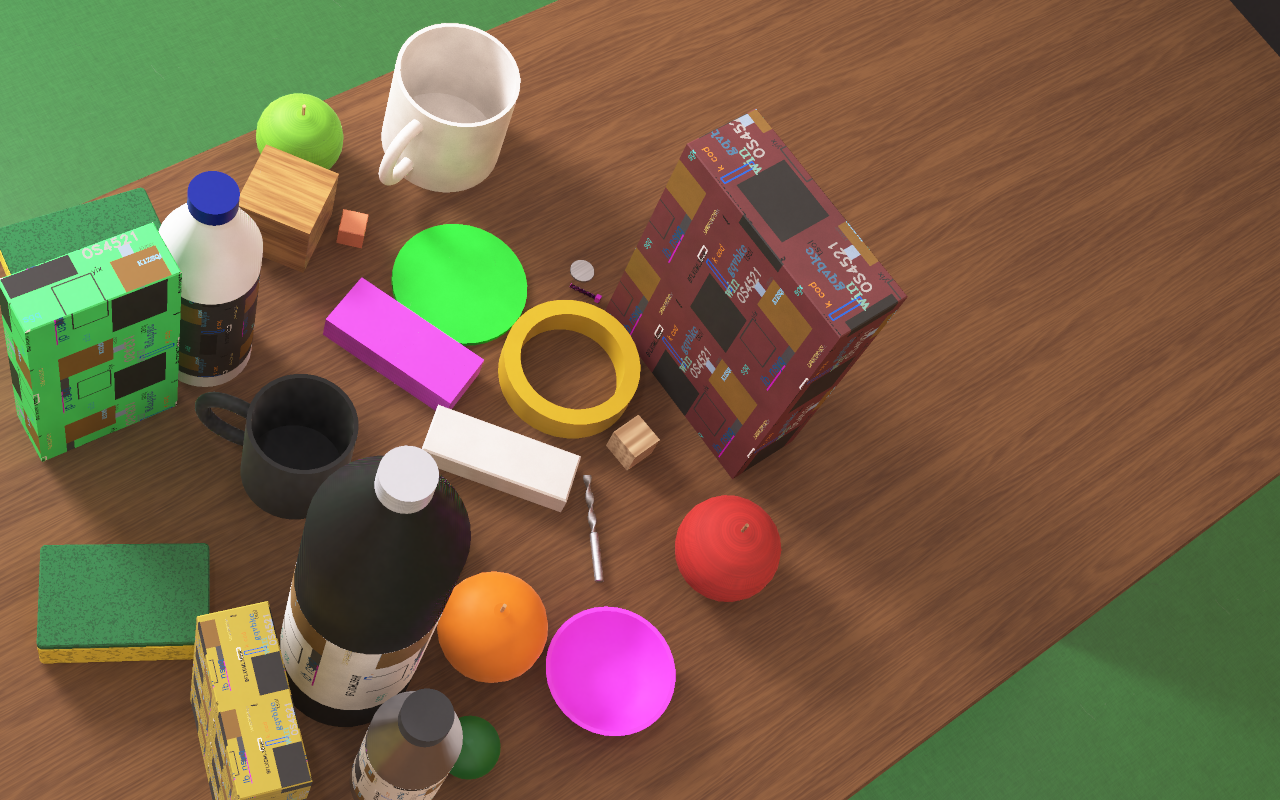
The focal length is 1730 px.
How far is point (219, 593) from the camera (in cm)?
112.0
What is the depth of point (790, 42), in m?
1.441
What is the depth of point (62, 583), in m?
1.061
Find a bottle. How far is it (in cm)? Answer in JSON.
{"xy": [214, 279], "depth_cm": 105.5}
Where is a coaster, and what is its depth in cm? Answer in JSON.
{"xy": [461, 282], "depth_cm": 125.9}
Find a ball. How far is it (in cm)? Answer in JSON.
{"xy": [476, 749], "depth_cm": 107.8}
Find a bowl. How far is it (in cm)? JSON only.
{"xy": [610, 671], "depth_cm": 115.9}
